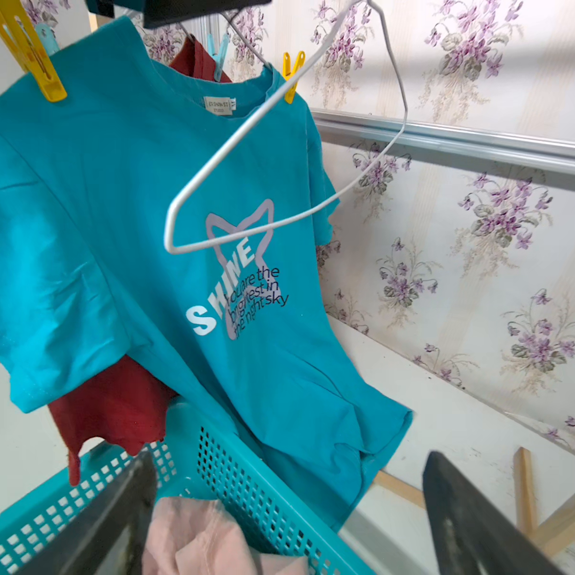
How big is the sideways gap from the hand to the teal basket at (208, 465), and which way?
(A) 102 millimetres to the right (B) 102 millimetres to the left
(B)
vertical offset, wrist-cam image, gripper line to the yellow clothespin at (19, 37)
(A) 125 millimetres up (B) 125 millimetres down
(A)
how far sideways is the yellow clothespin at (19, 37) from the tool tip
(A) 159 millimetres to the right (B) 159 millimetres to the left
(B)
how far the turquoise t-shirt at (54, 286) from gripper fingers
(A) 55 millimetres (B) 28 millimetres (C) 107 millimetres (D) 209 millimetres
(D)
Is the teal basket still farther away than 110 millimetres along the line the tool tip is pointing?
(A) No (B) Yes
(B)
